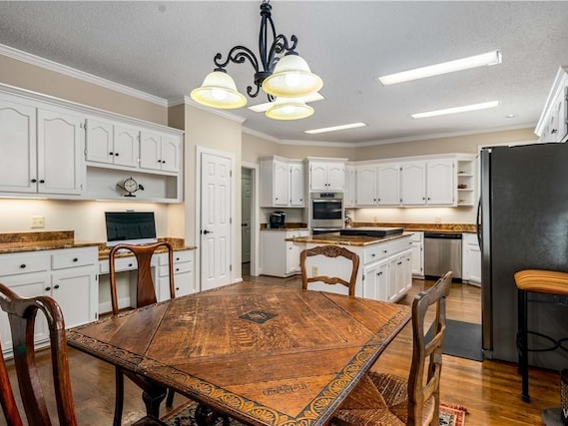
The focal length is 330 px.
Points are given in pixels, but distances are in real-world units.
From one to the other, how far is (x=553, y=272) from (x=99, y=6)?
3827 millimetres

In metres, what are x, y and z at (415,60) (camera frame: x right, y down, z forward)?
(1.33, -1.54, 3.28)

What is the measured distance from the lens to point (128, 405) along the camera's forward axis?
6.91ft

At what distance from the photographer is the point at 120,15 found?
2.60 metres

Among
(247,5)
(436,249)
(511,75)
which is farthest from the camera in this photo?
(436,249)

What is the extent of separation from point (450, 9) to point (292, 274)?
4.82 m

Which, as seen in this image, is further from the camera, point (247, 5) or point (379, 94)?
point (379, 94)

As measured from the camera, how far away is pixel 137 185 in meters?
4.14

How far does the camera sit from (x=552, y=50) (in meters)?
3.05

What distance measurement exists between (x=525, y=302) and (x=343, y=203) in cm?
458

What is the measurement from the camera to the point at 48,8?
2535 millimetres

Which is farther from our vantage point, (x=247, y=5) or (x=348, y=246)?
(x=348, y=246)

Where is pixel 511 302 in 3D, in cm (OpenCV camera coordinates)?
(189, 75, 269)

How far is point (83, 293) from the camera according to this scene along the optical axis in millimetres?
3188

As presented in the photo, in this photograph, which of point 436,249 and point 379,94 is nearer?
point 379,94

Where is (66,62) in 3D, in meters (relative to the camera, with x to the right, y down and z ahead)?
(-2.23, -1.54, 3.41)

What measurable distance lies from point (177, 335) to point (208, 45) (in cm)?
266

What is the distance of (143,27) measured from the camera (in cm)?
276

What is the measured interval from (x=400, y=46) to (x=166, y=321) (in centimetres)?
298

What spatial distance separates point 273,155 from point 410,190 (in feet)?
9.19

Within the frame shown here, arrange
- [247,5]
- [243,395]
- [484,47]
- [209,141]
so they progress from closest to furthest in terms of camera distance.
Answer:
[243,395]
[247,5]
[484,47]
[209,141]

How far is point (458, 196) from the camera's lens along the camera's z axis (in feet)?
20.2

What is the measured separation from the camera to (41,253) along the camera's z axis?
288 cm
